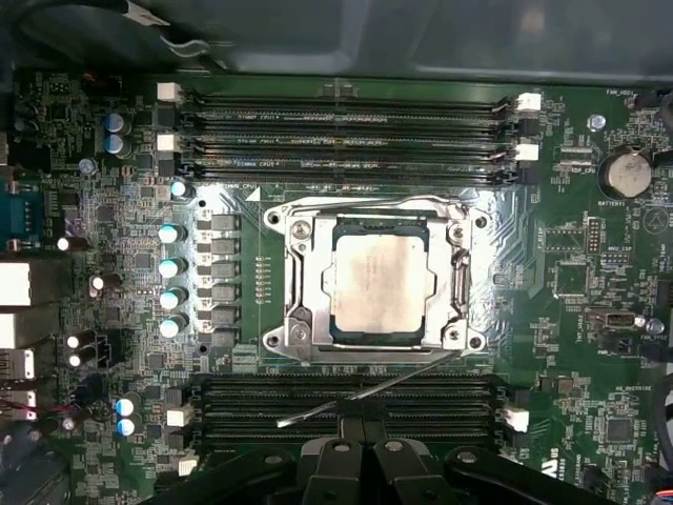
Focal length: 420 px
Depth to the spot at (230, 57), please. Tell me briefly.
It's roughly 17.7 centimetres from the lens.
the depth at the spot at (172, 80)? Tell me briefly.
About 18.3 centimetres from the camera.
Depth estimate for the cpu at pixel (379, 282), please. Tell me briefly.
Close to 18.6 centimetres.
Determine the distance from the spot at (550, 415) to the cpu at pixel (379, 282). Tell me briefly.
11.0 centimetres or so.
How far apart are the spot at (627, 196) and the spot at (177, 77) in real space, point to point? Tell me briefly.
roughly 21.0 centimetres
